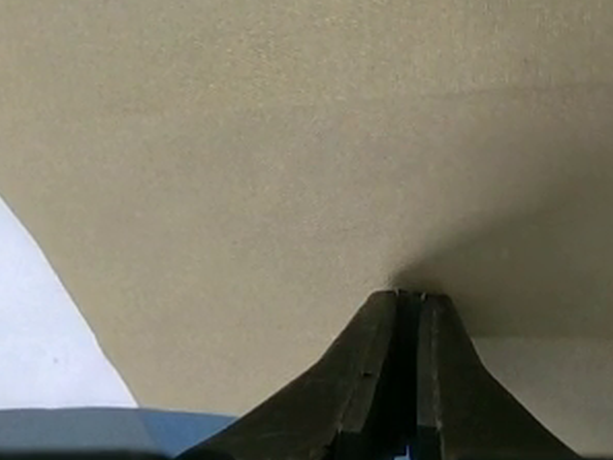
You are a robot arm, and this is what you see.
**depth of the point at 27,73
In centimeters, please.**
15.8 centimeters

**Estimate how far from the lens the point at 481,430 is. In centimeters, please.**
8.3 centimeters

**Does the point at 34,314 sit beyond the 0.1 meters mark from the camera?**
yes

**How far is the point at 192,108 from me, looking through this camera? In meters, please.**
0.144 meters

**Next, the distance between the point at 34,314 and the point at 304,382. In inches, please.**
4.6 inches

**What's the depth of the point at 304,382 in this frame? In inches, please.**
4.0 inches

